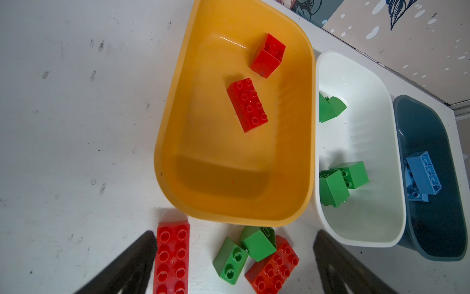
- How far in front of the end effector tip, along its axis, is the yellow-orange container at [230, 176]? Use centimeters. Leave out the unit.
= 11.4
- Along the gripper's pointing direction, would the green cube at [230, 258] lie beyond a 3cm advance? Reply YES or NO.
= YES
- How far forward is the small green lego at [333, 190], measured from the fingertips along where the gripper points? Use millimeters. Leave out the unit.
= 116
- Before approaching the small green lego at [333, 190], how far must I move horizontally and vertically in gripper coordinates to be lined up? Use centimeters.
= right by 14.2, down by 7.1
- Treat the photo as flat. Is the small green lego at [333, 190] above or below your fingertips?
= above
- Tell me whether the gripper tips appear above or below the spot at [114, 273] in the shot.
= above
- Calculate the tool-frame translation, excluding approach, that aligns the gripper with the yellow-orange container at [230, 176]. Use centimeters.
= left by 0.2, down by 4.5
